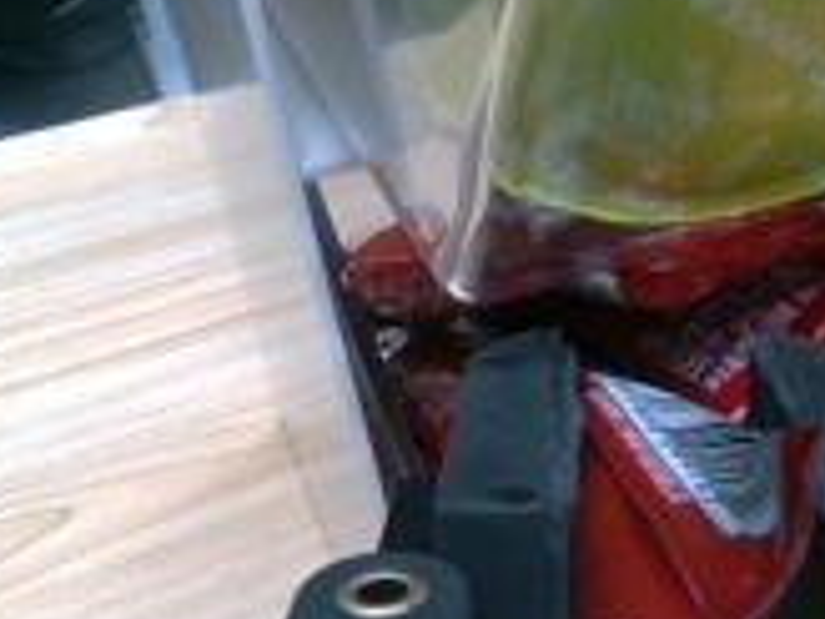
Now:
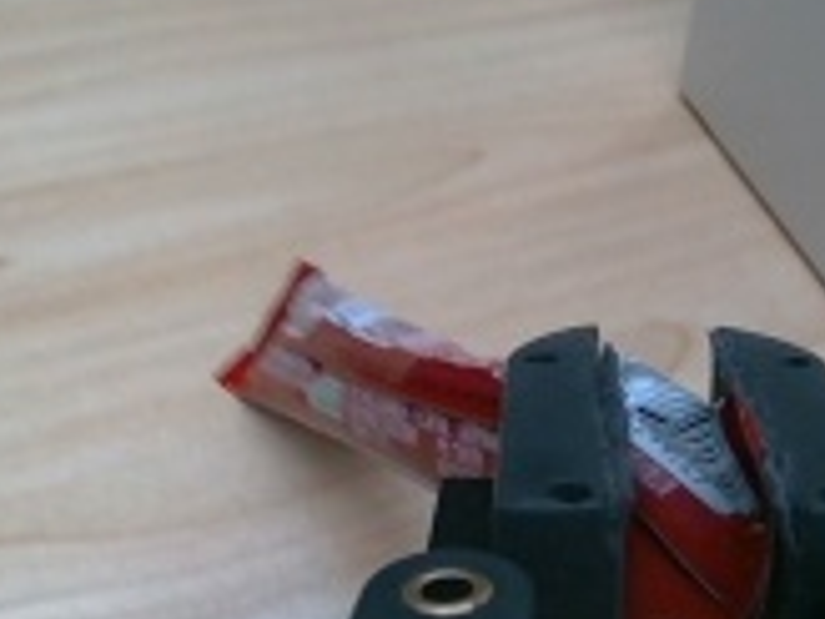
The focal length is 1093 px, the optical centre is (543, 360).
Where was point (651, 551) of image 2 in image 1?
on the gripper
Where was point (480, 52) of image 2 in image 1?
[101, 392]
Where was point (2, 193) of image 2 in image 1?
out of view
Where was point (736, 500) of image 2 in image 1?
on the gripper
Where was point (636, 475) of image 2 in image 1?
on the gripper
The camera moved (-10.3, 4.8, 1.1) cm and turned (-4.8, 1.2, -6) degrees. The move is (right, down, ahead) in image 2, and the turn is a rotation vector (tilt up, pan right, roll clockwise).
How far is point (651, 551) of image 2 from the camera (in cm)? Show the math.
Same point in image 1: it moves with the camera, so can't triangulate
Depth ≈ 9.1 cm
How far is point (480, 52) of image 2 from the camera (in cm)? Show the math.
Same point in image 1: (101, 392)
Lens distortion: small
Without the rotation = (101, 392) rotated by (4.8, -1.2, 6) degrees = (77, 252)
Disparity in x = 77 − 480 = -403 px
Pixels from centre = 77 − 543 = -466 px
Depth = (focal length × move right − pixels from centre × move ahead) / disparity = (1093 × (-10.3) − (-466) × 1.1) / (-403) = (-11257.9 − (-512.6)) / (-403) = -10745.3 / (-403) = 26.7 cm
